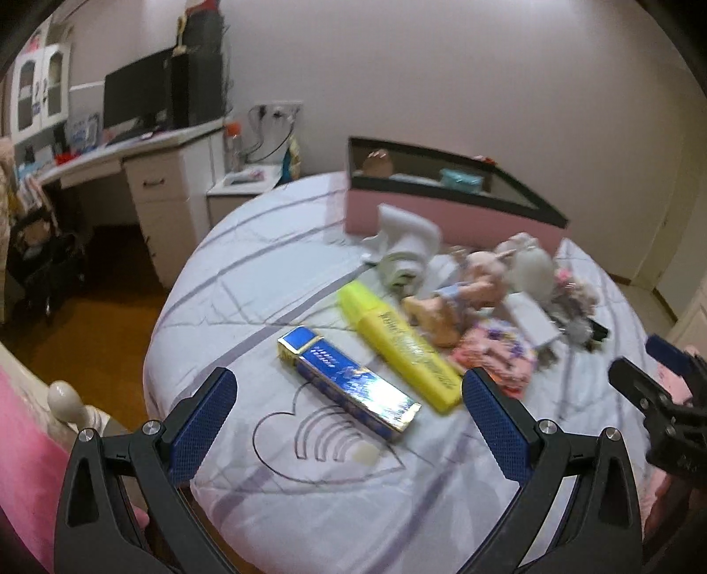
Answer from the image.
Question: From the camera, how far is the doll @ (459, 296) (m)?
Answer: 0.157 m

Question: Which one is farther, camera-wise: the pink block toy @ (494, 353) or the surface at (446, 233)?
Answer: the surface at (446, 233)

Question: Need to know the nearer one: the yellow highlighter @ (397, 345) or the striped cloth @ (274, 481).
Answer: the striped cloth

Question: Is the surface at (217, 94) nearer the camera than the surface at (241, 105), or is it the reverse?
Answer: the surface at (217, 94)

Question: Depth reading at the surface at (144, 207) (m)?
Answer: 0.865 m

